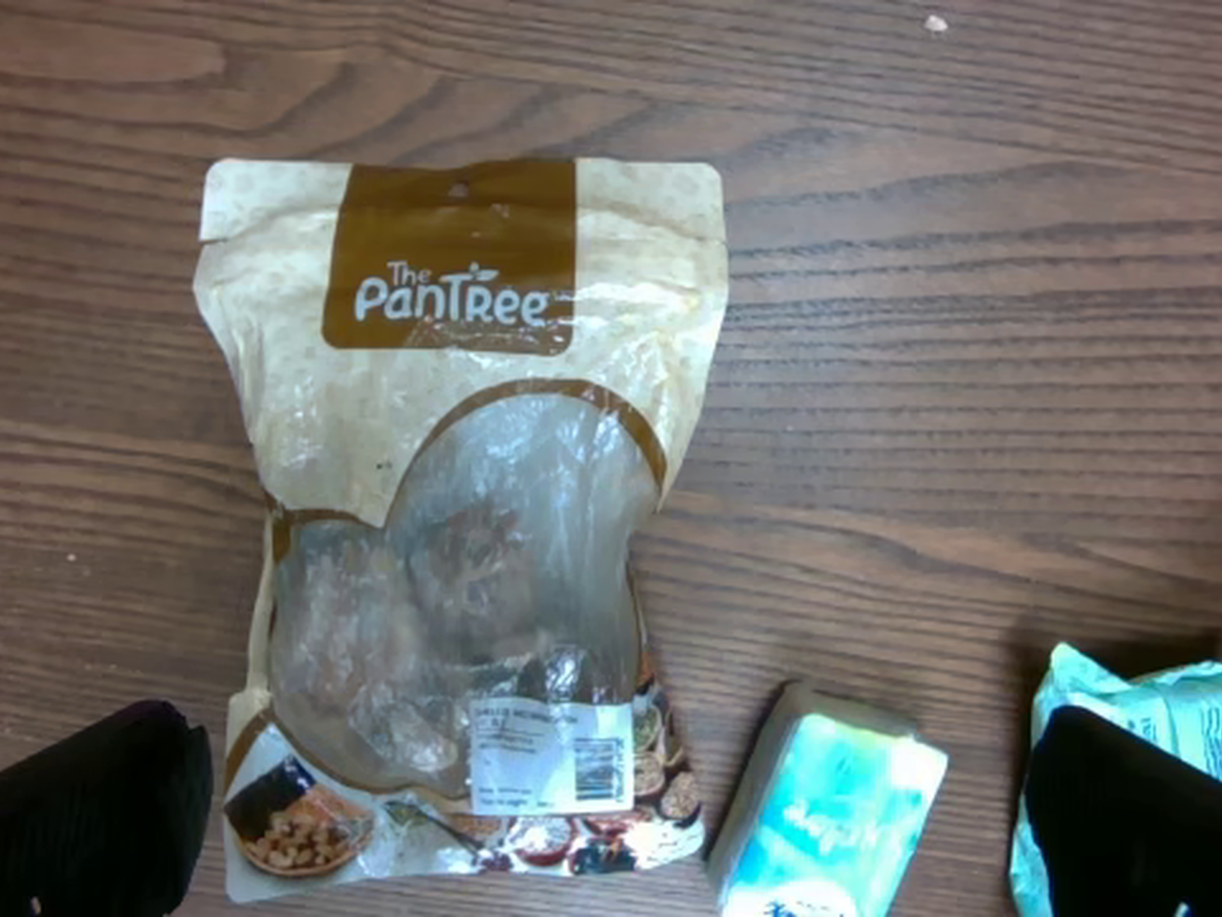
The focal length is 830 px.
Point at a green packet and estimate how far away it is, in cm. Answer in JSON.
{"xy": [841, 775], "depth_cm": 25.3}
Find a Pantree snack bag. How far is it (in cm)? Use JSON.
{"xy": [464, 314], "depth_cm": 22.7}
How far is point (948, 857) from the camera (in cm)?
28.5
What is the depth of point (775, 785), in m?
0.253
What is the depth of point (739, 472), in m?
0.267
